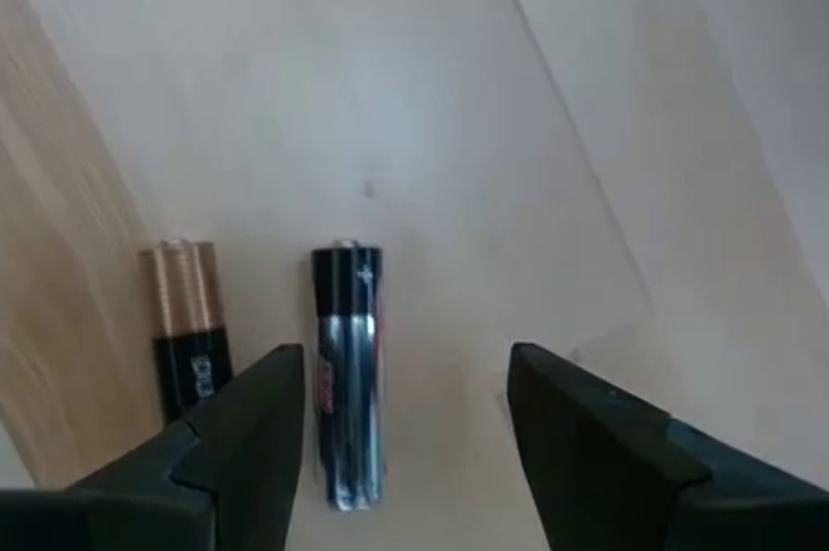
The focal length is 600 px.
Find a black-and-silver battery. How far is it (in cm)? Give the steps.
Position in the image: (346, 263)
Edges: (346, 241), (351, 509)
Size in the image = √((351 - 346)² + (509 - 241)²) = 268 px
Actual size ≈ 5.1 cm
Distance = focal length × actual size / size in the image = 600 × 5.1 / 268 = 11.4 cm
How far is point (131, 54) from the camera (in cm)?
11.5
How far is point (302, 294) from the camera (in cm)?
12.0
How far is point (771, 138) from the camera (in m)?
0.142
